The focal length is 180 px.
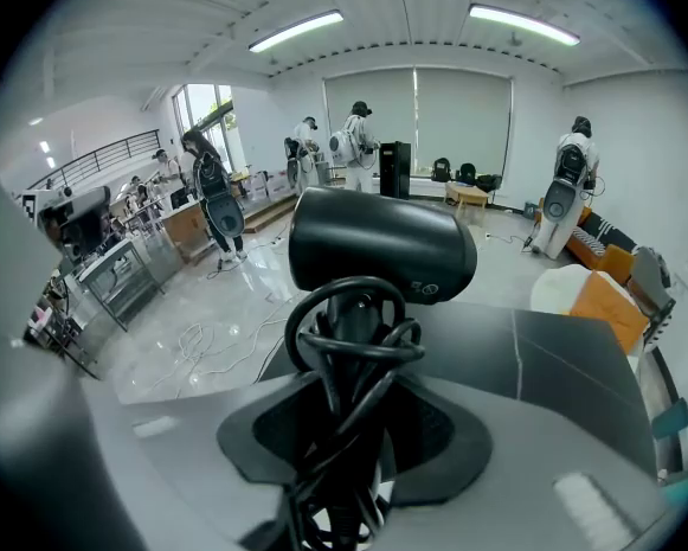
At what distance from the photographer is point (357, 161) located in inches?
85.60

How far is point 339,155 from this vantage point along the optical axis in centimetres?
209.0

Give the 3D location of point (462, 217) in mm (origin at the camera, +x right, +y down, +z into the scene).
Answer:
(1925, -974, 2521)

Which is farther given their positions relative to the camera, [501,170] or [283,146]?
[283,146]

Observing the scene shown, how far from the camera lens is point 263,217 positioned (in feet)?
10.407

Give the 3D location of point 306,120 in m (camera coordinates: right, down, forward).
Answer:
(-0.675, -2.665, 2.514)

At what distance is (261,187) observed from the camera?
380.9 centimetres

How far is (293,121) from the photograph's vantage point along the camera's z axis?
3.335 meters

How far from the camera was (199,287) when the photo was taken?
176.0 cm

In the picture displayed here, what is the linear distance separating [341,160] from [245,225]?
6.471ft

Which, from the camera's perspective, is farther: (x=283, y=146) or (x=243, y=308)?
(x=283, y=146)

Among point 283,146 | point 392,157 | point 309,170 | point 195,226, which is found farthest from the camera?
point 283,146

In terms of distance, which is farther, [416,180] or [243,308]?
[416,180]

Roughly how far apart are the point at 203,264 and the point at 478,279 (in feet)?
10.875

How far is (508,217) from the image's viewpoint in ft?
8.389

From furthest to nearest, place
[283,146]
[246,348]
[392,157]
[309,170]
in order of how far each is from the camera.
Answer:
[283,146], [309,170], [392,157], [246,348]

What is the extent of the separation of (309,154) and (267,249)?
192.8cm

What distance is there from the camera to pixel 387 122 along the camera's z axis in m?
2.922

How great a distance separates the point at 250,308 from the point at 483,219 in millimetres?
3498

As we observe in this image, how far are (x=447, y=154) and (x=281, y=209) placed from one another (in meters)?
3.573

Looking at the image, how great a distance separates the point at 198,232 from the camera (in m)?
2.282

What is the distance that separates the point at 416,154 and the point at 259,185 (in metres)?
3.516

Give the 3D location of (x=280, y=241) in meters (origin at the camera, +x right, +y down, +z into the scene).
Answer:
(-0.884, -0.477, 2.391)
